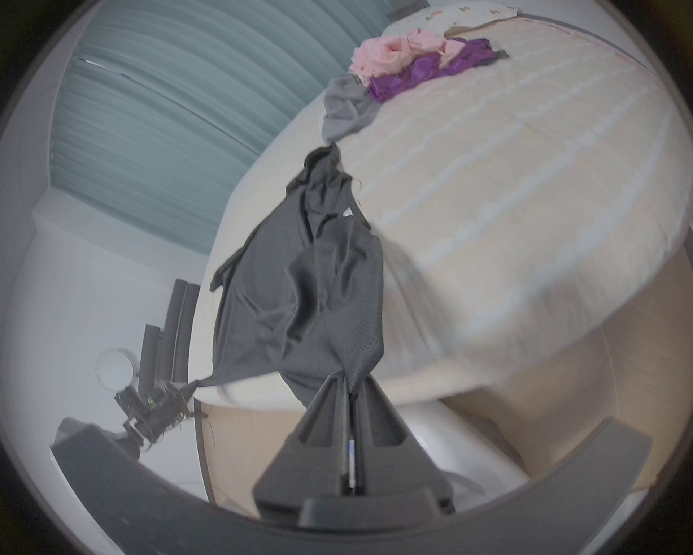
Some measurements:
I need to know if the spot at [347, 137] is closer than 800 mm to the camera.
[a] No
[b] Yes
[b] Yes

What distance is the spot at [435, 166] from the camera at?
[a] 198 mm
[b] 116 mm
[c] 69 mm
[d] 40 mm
[a] 198 mm

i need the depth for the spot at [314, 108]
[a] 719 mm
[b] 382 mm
[a] 719 mm

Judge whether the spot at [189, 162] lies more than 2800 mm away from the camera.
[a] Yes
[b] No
[b] No

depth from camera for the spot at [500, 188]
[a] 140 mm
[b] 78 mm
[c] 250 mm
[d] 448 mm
[a] 140 mm

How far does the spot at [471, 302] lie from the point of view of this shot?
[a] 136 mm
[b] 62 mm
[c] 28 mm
[a] 136 mm

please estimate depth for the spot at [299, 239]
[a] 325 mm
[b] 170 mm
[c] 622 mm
[a] 325 mm

